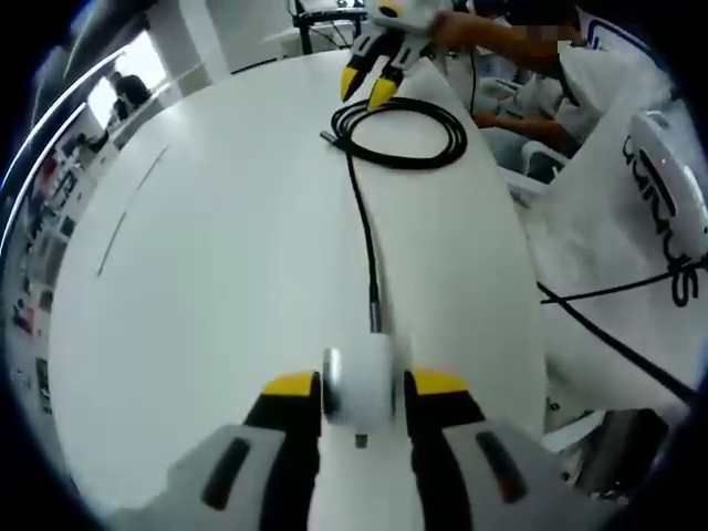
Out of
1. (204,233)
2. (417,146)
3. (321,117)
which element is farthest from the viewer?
(321,117)

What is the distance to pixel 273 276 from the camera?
0.548 feet

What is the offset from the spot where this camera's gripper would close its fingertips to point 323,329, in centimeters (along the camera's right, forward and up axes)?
(-2.0, 2.3, 0.9)

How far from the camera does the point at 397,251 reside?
166mm

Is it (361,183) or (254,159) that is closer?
(361,183)

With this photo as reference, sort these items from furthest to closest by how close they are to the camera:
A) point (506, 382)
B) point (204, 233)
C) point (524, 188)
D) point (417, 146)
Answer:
point (524, 188)
point (417, 146)
point (204, 233)
point (506, 382)

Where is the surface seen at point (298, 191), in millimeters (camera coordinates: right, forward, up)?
(-56, 202, 67)

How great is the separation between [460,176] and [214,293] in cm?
24.3

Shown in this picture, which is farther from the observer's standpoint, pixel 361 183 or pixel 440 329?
pixel 361 183

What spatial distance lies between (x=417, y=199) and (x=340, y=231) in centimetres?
7.0

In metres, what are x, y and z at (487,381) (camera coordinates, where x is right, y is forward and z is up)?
(0.083, 0.121, -0.075)

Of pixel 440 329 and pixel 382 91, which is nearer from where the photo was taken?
pixel 440 329

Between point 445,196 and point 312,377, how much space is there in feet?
0.562

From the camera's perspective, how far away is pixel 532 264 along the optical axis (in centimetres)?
15.0

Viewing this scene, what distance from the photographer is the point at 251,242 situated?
0.182m

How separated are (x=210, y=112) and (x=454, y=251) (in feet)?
1.822

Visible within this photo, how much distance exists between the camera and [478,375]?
0.123 m

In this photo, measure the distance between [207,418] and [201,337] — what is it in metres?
0.067

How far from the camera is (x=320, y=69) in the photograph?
14.91 inches

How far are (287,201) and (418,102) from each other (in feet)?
0.744

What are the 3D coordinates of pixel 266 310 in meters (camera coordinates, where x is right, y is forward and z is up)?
(-0.067, 0.156, -0.032)

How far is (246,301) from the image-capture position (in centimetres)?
16.0

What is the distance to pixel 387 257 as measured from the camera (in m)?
0.165

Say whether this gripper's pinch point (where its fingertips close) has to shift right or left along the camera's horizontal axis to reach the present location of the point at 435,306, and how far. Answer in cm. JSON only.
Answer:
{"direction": "right", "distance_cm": 5.3}

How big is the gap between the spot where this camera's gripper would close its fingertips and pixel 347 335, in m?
0.021

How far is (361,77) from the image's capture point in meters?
0.222

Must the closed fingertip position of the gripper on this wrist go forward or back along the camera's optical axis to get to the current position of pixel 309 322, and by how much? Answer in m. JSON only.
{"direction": "forward", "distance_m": 0.026}
